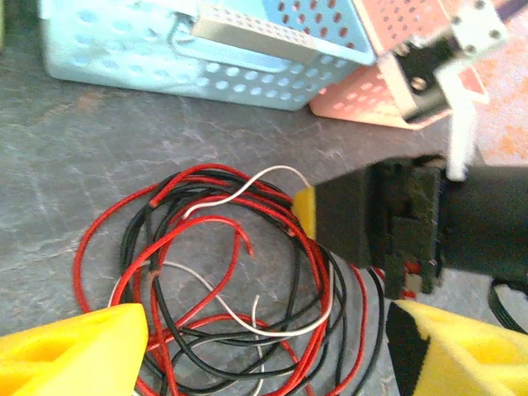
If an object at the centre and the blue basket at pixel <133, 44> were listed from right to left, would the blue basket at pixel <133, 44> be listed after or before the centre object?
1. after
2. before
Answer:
1. after
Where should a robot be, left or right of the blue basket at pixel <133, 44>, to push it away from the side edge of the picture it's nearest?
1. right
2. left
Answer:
2. left
